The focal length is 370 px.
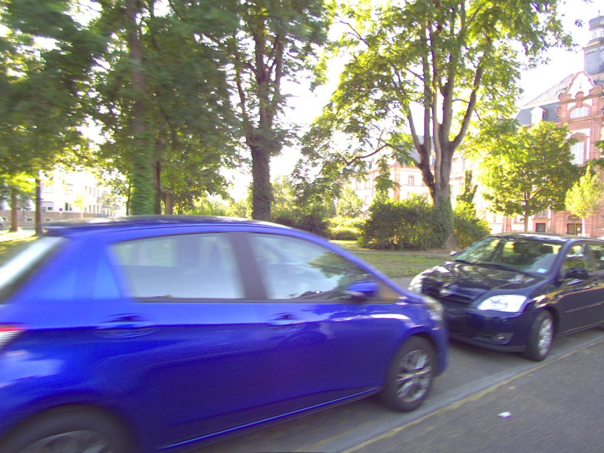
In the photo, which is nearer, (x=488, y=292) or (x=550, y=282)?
(x=488, y=292)

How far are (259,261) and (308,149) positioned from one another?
60.8ft

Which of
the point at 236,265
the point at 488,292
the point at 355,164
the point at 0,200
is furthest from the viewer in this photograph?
the point at 355,164

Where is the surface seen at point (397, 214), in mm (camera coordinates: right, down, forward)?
(4972, -575, 19535)

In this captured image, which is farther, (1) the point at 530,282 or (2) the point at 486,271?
(2) the point at 486,271

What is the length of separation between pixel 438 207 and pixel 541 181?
762 inches

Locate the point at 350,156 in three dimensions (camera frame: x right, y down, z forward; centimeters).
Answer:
(338, -474, 2619)

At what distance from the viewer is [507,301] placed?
14.2 feet

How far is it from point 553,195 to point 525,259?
31.2m

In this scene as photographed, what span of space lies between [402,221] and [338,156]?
584cm

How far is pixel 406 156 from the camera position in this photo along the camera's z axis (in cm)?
1975

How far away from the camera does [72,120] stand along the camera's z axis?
7.07 metres

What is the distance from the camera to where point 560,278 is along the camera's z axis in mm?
4698

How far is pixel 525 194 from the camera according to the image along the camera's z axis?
3488cm

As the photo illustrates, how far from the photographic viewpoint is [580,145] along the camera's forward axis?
4703 cm

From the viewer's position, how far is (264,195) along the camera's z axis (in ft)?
54.2

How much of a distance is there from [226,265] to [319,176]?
20.6 meters

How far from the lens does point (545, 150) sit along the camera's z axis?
31762 millimetres

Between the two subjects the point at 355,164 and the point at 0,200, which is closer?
the point at 0,200

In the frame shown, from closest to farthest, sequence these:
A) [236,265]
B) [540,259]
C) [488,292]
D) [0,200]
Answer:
[236,265]
[488,292]
[540,259]
[0,200]

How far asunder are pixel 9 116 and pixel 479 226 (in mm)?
21615

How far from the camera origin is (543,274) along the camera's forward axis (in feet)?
15.6

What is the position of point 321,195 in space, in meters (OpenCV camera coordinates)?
(1.16, -1.79, 22.55)
